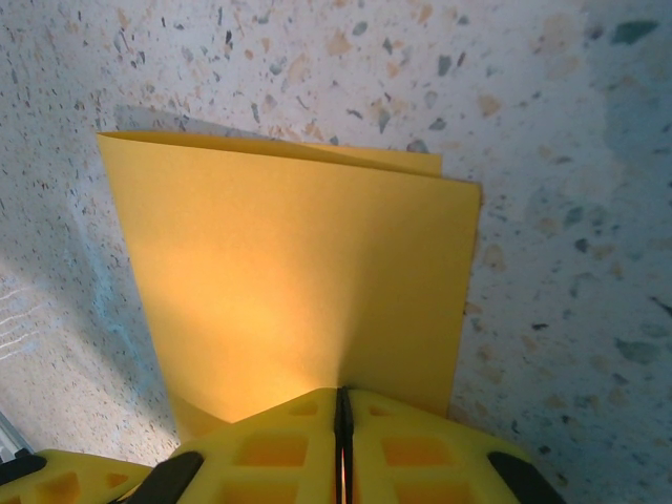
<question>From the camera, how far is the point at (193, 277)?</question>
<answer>0.111 metres</answer>
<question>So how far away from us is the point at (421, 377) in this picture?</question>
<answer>0.078 metres</answer>
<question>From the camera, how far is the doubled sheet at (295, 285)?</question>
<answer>0.089 metres</answer>
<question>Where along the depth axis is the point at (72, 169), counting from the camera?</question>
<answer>0.138 metres</answer>
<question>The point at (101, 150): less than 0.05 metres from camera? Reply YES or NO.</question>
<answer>NO</answer>
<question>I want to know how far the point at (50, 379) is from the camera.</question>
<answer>0.267 metres</answer>
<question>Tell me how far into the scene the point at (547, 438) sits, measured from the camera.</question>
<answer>0.067 metres</answer>
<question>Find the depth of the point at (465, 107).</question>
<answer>0.057 metres</answer>
